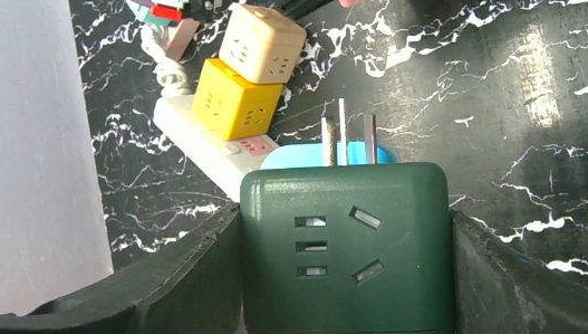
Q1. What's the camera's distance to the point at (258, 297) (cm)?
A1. 12.5

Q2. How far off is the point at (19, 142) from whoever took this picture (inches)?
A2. 27.5

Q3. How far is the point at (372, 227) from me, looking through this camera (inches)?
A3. 4.8

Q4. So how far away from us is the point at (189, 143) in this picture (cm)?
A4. 49.0

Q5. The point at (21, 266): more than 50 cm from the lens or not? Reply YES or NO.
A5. YES.

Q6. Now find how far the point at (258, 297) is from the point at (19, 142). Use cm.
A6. 67.9

